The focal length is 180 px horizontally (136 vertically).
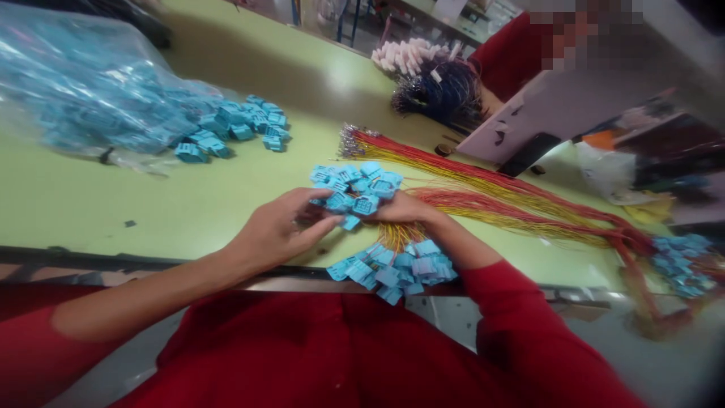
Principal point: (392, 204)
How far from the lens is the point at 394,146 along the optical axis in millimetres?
436

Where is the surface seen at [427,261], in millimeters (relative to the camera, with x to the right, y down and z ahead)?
(47, 103, 244)

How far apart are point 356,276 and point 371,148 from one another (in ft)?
1.10

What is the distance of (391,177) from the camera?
0.24 metres

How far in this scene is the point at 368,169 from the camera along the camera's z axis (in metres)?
0.26

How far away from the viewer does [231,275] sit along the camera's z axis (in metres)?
0.17

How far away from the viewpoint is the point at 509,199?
1.646ft

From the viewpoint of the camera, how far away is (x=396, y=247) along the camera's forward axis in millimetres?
291

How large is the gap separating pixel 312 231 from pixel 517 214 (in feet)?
1.67

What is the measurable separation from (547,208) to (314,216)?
2.124 feet

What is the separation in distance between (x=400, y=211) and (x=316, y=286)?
18.7 cm

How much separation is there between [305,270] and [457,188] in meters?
0.39

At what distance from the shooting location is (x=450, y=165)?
0.47m

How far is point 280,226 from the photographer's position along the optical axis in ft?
0.57

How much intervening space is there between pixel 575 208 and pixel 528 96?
51.1 cm

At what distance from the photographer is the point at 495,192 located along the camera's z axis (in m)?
0.49

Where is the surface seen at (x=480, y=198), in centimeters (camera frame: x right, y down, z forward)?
(22.3, -1.9, 45.4)

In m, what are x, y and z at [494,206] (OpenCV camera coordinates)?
(0.262, 0.010, 0.461)
